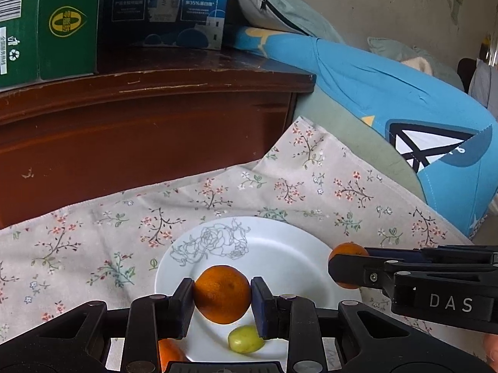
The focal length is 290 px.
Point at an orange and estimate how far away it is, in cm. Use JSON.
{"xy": [221, 292], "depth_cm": 13.8}
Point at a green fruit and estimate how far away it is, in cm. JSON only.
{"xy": [244, 340], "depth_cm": 21.2}
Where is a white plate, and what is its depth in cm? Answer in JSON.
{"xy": [291, 259], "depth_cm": 31.5}
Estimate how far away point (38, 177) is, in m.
0.28
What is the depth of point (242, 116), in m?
0.38
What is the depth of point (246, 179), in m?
0.42
